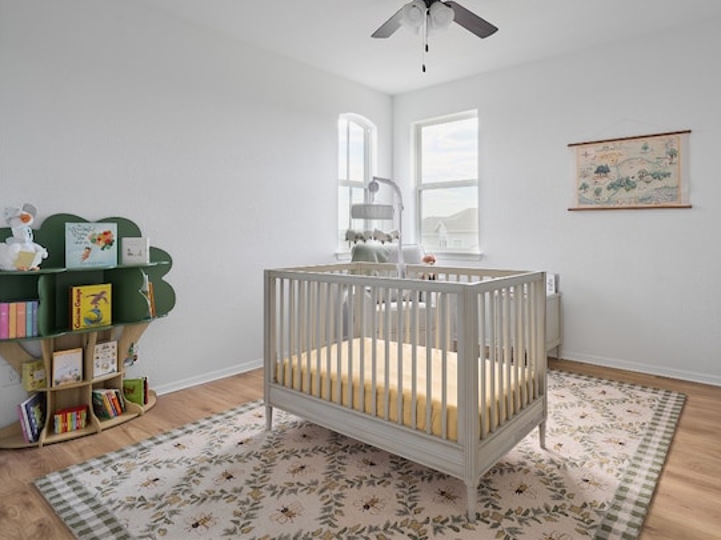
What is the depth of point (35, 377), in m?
2.314
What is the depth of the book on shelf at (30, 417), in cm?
223.6
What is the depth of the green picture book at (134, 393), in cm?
269.1
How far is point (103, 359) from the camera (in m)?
2.531
